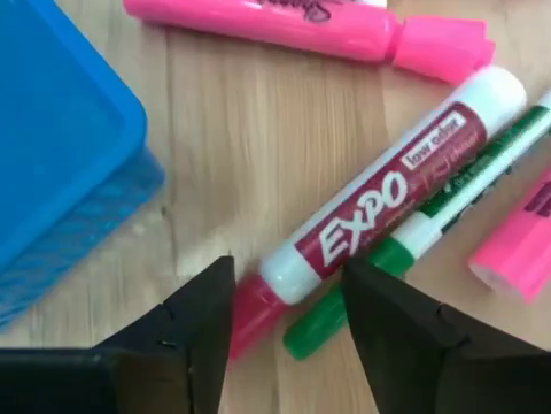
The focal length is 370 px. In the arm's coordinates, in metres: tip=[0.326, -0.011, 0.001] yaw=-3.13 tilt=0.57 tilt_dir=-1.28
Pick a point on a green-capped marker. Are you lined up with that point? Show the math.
Green-capped marker: pixel (318, 326)
Going straight down, the gripper lands at: (291, 275)
Error right in the image ≈ 0.007 m
Error up in the image ≈ -0.015 m
Image right, in the arm's axes = (cos(yaw), sin(yaw)) = (cos(-3.13), sin(-3.13)) = (-1.000, -0.012)
Image up, in the arm's axes = (-sin(yaw), cos(yaw)) = (0.012, -1.000)
Move = error right * image right + error up * image up = 0.007 * (-1.000, -0.012) + (-0.015) * (0.012, -1.000) = (-0.007, 0.015) m
Target = tip + move = (0.326, -0.011) + (-0.007, 0.015) = (0.319, 0.004) m
Distance to move = sqrt((-0.007)^2 + 0.015^2) = 0.017 m
Lined up (within 0.02 m)? 0.017 < 0.02, so yes
